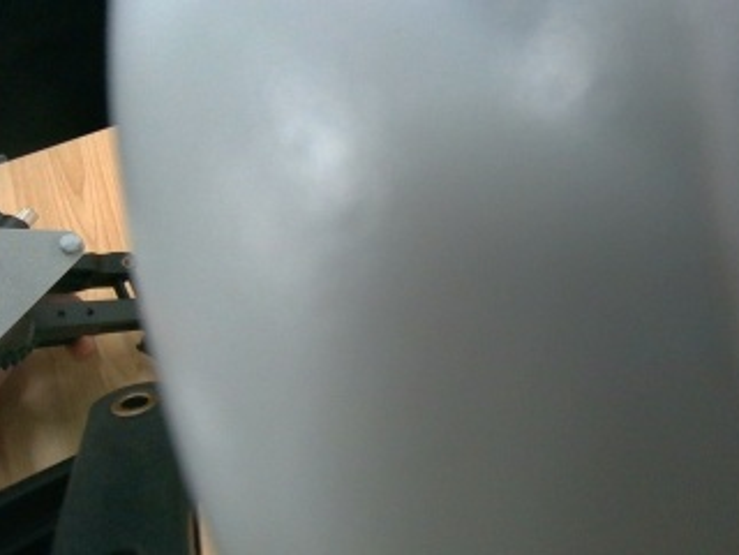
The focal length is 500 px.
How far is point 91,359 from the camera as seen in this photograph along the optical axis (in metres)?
0.258

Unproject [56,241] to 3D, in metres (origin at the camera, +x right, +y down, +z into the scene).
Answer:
(-0.094, -0.011, 0.151)

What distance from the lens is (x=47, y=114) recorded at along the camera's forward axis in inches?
38.51

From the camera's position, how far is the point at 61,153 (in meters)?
0.362

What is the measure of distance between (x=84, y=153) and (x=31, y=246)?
0.250 m

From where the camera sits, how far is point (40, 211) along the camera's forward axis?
1.071 feet

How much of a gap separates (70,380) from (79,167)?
17.0 centimetres

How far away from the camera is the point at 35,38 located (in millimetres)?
889

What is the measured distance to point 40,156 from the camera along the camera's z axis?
14.23 inches

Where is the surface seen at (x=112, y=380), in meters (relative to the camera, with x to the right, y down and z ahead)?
(-0.128, 0.051, 0.251)

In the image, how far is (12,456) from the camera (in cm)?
23.1

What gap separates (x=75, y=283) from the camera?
0.697 feet

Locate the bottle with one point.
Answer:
(520,278)

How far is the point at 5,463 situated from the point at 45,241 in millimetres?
142
